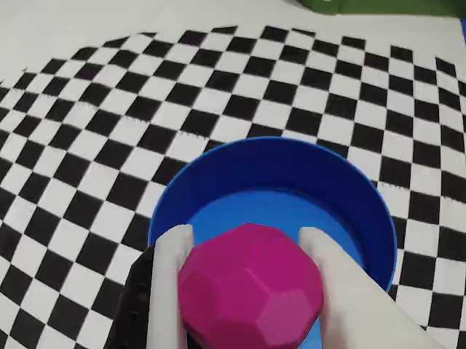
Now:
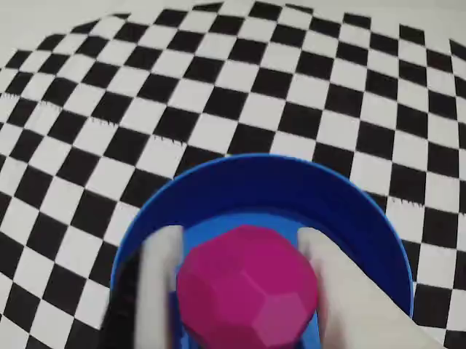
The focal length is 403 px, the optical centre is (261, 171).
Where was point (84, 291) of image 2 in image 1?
[116, 254]
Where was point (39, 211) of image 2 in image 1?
[77, 189]
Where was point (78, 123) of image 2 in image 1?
[113, 120]
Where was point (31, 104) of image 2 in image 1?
[69, 103]
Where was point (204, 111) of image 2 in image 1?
[223, 113]
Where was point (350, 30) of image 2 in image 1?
[347, 51]
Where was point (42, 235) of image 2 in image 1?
[79, 209]
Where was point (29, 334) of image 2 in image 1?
[59, 293]
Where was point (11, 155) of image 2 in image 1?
[50, 144]
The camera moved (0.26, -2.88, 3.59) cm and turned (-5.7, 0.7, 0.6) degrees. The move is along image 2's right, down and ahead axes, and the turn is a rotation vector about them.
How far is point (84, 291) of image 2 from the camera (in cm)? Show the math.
In image 1: (116, 254)
Lens distortion: too large to triangulate
Estimated depth ≈ 15.3 cm
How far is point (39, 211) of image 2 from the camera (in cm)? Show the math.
In image 1: (77, 189)
Lens distortion: too large to triangulate
Estimated depth ≈ 16.9 cm
